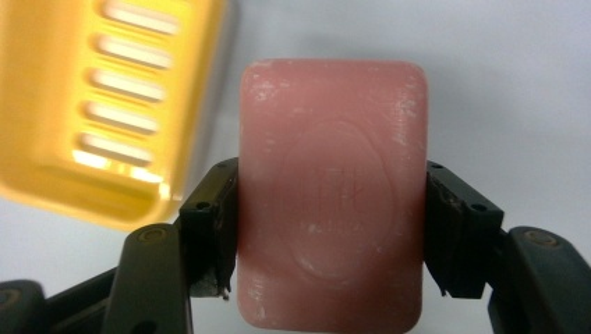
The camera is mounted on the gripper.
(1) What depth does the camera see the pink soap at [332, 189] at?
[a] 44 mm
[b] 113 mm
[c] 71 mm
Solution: c
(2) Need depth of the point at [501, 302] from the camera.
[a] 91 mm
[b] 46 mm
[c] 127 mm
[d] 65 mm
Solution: d
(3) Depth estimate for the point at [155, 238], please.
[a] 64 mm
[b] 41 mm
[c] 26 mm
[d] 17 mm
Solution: a
